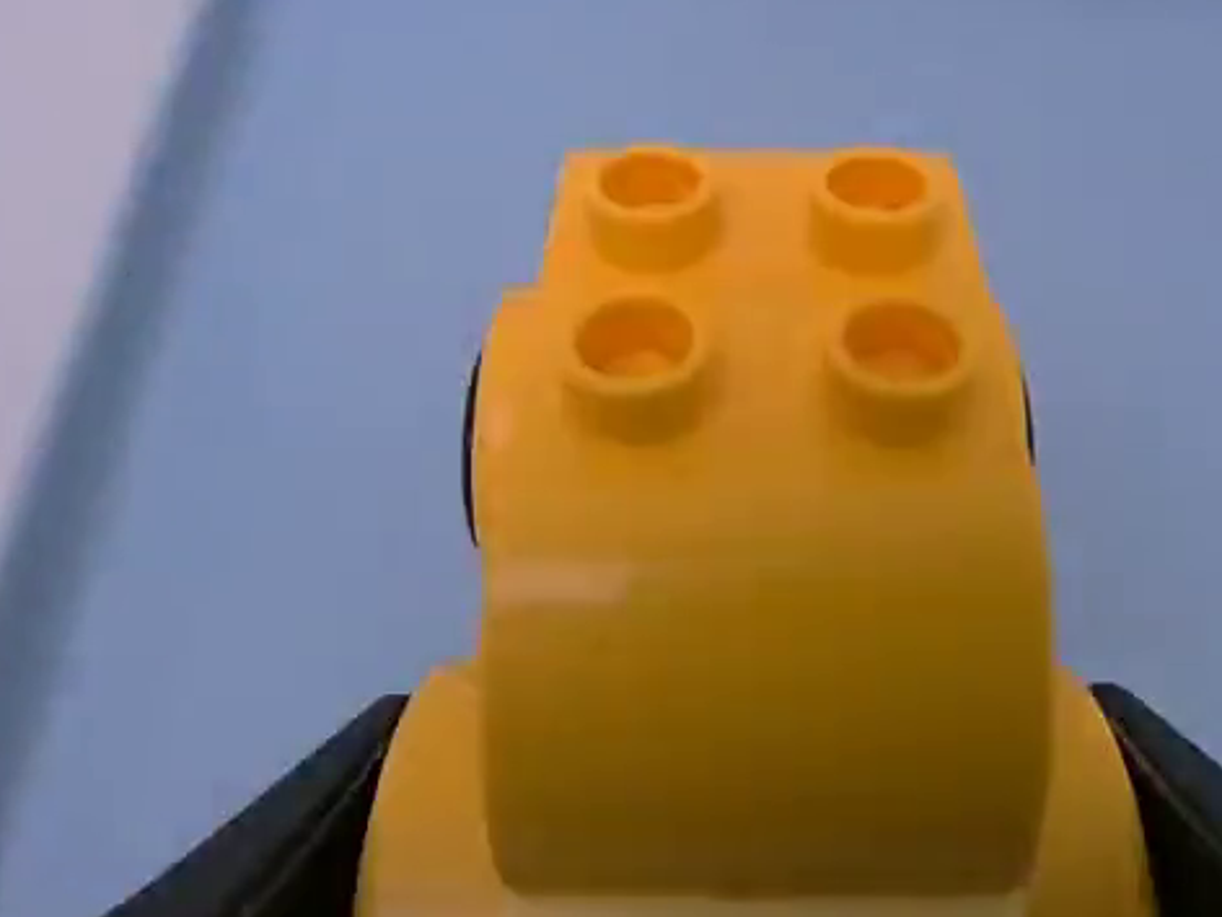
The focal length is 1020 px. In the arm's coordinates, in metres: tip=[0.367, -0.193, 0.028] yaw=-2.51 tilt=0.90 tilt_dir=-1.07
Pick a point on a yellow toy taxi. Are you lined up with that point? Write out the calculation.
Yellow toy taxi: pixel (765, 703)
Where the gripper would land, going straight down: (761, 749)
Error right in the picture ≈ -0.005 m
Error up in the picture ≈ 0.000 m
Picture right, in the arm's axes = (cos(yaw), sin(yaw)) = (cos(-2.51), sin(-2.51)) = (-0.807, -0.590)
Picture up, in the arm's axes = (-sin(yaw), cos(yaw)) = (0.590, -0.807)
Move = error right × picture right + error up × picture up = -0.005 × (-0.807, -0.590) + 0.000 × (0.590, -0.807) = (0.004, 0.003) m
Goal = tip + move = (0.367, -0.193) + (0.004, 0.003) = (0.371, -0.190) m
Length of the move = √(0.004² + 0.003²) = 0.005 m
Lined up (within 0.02 m)? 0.005 < 0.02, so yes
